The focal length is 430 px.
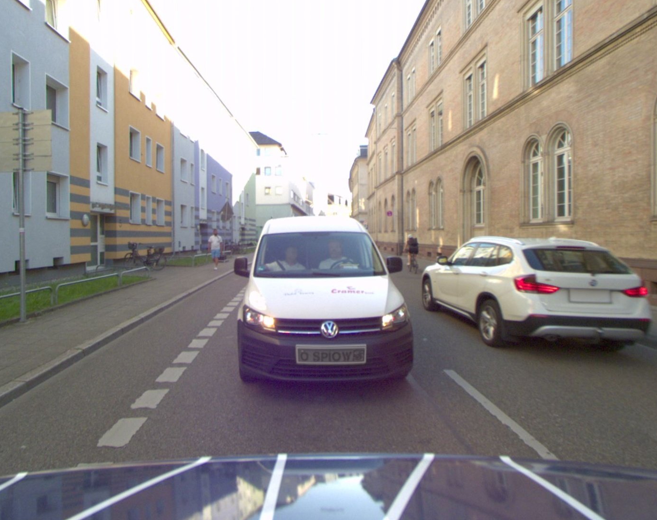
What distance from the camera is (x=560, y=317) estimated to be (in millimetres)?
4991

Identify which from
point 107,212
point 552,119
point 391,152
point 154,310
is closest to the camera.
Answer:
point 154,310

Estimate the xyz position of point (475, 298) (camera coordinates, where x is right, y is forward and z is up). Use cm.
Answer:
(210, 667, -55)

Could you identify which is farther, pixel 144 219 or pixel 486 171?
pixel 144 219

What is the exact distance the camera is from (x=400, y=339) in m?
4.20

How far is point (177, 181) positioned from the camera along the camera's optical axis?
23.7 m

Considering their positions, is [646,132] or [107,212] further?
[107,212]

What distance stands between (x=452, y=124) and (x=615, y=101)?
441 inches

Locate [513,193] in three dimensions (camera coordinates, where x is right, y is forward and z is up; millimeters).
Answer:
(6129, 15344, 2279)

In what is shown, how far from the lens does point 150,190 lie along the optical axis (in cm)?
1967

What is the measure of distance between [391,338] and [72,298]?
26.6ft

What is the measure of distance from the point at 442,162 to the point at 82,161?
16853mm

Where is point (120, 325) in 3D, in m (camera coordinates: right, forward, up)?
(-3.79, 7.53, -1.18)

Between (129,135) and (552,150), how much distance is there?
15.5 metres

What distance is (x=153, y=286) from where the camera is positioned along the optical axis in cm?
1262

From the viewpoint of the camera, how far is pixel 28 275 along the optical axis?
11001 millimetres

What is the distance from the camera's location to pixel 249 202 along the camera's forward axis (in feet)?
154

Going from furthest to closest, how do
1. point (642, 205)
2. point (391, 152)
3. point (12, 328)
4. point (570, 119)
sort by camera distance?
point (391, 152) → point (570, 119) → point (642, 205) → point (12, 328)

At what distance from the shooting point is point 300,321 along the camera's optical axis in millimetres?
4017

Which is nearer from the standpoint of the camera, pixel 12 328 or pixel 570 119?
pixel 12 328

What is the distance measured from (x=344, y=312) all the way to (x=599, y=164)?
9.73 m

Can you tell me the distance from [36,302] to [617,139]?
13351 mm

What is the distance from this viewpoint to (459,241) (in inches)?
804
